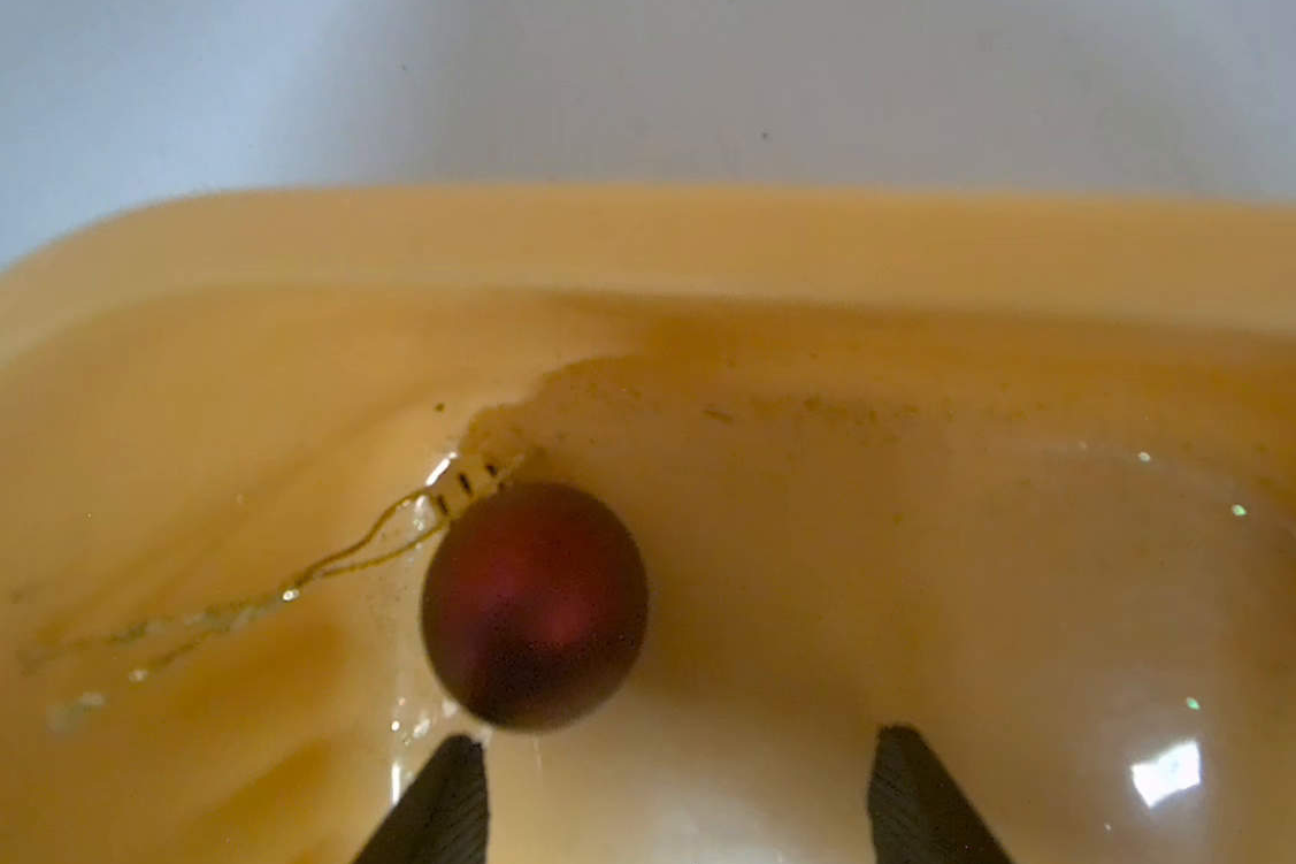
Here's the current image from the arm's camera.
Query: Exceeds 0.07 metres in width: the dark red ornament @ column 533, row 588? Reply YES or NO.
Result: NO
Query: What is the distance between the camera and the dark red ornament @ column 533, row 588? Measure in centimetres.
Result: around 9.8 centimetres
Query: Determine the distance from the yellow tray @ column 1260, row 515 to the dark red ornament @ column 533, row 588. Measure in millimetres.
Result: around 87 millimetres
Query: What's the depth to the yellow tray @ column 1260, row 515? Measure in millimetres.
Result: around 90 millimetres
